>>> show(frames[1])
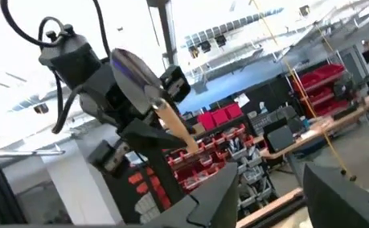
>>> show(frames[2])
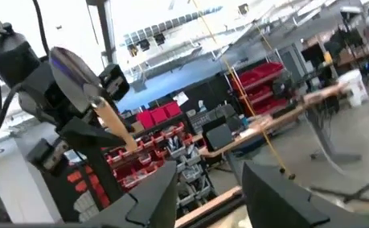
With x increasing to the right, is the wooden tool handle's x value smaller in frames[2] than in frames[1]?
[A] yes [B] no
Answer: [A] yes
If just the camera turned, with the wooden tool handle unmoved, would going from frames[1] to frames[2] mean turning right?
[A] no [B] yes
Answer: [B] yes
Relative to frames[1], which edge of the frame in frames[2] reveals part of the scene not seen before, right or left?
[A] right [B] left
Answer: [A] right
